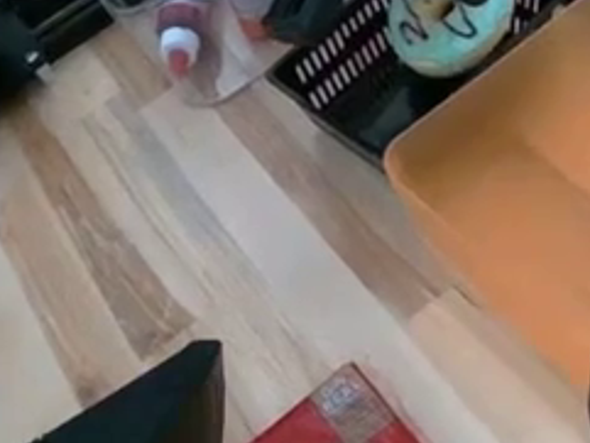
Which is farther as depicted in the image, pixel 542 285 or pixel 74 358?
pixel 74 358

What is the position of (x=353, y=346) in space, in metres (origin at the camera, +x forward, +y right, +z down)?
(0.442, 0.033, 0.070)

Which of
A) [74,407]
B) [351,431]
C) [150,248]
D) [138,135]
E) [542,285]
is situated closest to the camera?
[351,431]

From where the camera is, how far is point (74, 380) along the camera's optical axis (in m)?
0.48

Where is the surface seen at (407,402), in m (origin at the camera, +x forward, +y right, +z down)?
(0.415, 0.060, 0.095)

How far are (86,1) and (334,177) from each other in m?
0.29

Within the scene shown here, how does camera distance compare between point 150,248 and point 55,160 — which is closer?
point 150,248

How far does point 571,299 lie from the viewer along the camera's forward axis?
0.42 metres

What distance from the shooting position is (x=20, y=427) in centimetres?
47.7

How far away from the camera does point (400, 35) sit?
502 mm

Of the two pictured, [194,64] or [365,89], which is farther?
[194,64]

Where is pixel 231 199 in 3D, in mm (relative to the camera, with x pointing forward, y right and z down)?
(524, -41, -14)

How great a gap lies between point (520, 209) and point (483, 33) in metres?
0.11

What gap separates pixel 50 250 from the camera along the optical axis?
54.7 cm

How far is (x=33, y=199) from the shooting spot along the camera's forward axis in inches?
22.76

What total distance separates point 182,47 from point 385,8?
14.9 cm

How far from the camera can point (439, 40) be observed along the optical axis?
48.1 cm

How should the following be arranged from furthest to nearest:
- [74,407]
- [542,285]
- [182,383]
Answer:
[74,407] → [542,285] → [182,383]

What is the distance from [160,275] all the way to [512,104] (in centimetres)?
23.9

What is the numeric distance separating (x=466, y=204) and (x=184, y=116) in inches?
8.76

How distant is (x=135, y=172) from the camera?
1.850 feet

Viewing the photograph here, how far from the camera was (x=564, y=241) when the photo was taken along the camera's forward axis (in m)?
0.44

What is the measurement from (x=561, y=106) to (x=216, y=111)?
23.7cm
